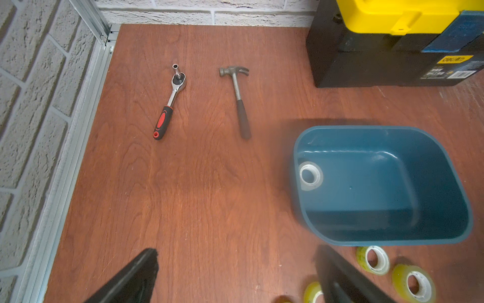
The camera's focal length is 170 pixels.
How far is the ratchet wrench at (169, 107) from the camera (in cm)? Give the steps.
True size ≈ 14.4 cm
Opposite edges: (160, 138), (180, 72)
Size in the image = √((180 - 160)² + (138 - 72)²) = 69 px
Distance from the camera = focal length × true size / size in the image = 170 × 14.4 / 69 = 35.5 cm
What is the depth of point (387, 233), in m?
0.28
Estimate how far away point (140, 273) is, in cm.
7.7
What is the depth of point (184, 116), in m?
0.35
